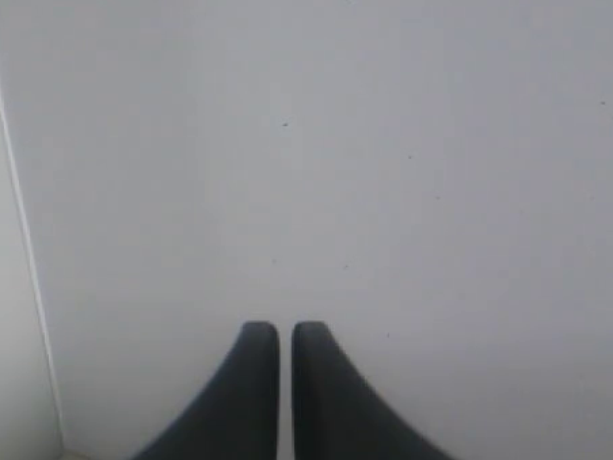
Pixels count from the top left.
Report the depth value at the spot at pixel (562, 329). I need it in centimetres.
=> 39.1
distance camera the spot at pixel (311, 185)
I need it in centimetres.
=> 43.8
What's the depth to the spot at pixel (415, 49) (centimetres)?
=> 37.8
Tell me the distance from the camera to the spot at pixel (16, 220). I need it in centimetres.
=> 58.0
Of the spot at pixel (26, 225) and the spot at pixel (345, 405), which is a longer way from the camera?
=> spot at pixel (26, 225)
